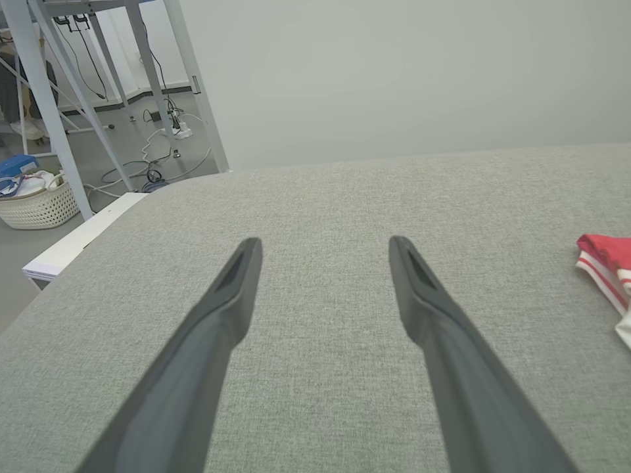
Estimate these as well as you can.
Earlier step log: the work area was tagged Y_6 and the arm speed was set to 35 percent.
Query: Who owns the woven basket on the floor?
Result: I can't tell from the photo who owns it.
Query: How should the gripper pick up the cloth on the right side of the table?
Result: Pinch a raised fold of the fabric gently and lift it slowly so it doesn't slip or snag.
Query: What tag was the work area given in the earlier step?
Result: The work area was tagged Y_6.
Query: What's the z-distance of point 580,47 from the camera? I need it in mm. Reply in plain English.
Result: Its depth is about 524 mm.
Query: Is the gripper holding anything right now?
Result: No, its two fingers are open with nothing between them.
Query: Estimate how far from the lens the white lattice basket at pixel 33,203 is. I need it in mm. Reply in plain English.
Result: Looks like 1165 mm.
